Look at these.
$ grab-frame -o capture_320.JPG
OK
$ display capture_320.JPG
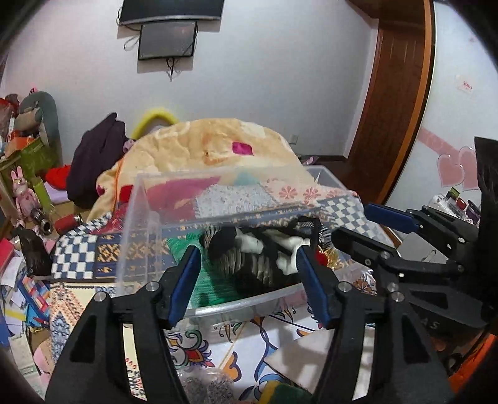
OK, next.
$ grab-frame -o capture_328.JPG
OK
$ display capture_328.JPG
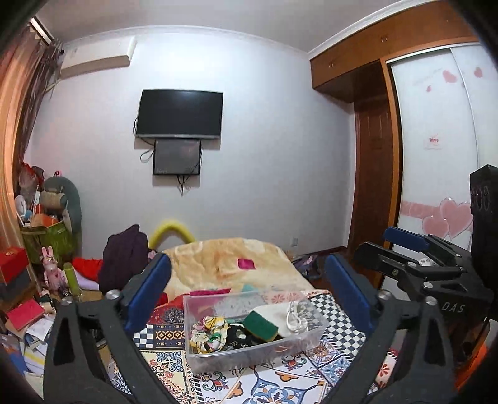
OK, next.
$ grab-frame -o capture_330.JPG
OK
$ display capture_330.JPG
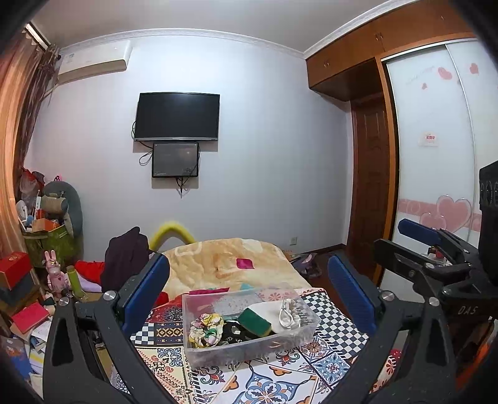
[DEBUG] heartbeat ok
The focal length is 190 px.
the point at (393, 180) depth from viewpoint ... 1.13 meters
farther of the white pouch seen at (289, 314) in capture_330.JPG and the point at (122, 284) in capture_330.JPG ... The point at (122, 284) in capture_330.JPG
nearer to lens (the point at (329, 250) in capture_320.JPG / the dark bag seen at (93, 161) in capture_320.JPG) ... The point at (329, 250) in capture_320.JPG
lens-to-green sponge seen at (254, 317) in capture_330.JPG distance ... 0.31 meters
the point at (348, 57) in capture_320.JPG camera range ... 1.40 meters
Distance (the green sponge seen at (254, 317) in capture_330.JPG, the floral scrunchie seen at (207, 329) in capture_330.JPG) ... 0.09 meters
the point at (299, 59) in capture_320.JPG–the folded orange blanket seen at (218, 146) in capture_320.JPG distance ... 1.33 meters
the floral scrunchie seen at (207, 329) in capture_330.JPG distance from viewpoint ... 0.28 meters
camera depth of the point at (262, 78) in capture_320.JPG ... 1.35 meters
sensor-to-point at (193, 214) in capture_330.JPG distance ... 1.67 meters
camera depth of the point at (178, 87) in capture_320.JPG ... 1.18 meters
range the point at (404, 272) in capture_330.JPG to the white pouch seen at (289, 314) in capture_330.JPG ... 0.29 meters
